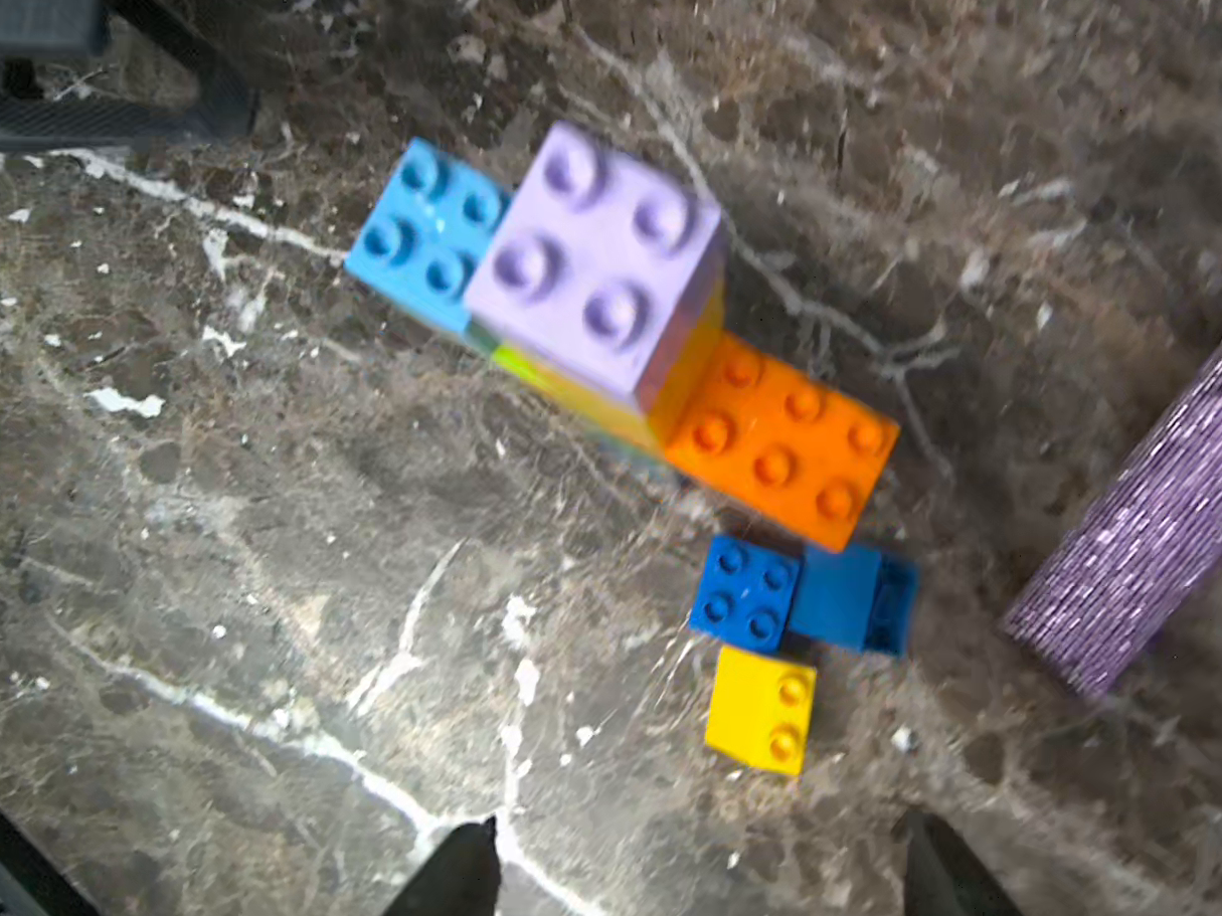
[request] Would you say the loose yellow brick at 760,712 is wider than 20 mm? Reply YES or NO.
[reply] YES
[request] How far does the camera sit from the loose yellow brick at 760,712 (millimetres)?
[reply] 222
